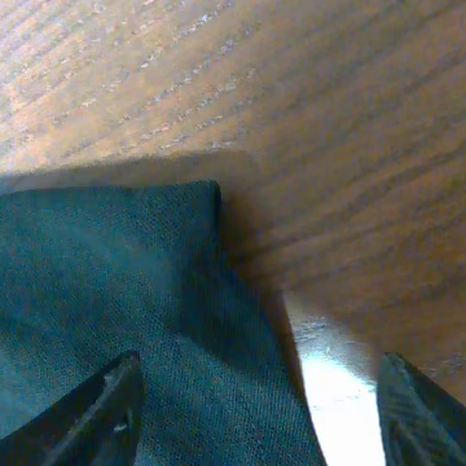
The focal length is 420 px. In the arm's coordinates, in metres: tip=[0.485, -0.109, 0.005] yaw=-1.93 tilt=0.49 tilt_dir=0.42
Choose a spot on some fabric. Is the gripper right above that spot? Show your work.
Fabric: at (18, 285)
Spot straight below the gripper: (275, 366)
Offset right in the image ≈ -0.078 m
Offset up in the image ≈ 0.015 m
Image right, in the arm's axes = (cos(yaw), sin(yaw)) = (cos(-1.93), sin(-1.93)) = (-0.352, -0.936)
Image up, in the arm's axes = (-sin(yaw), cos(yaw)) = (0.936, -0.352)
Move = offset right × image right + offset up × image up = -0.078 × (-0.352, -0.936) + 0.015 × (0.936, -0.352) = (0.041, 0.068) m
Goal = tip + move = (0.485, -0.109) + (0.041, 0.068) = (0.526, -0.041) m
Distance to move = √(0.041² + 0.068²) = 0.079 m
Lined up (within 0.02 m)? 0.079 ≥ 0.02, so no
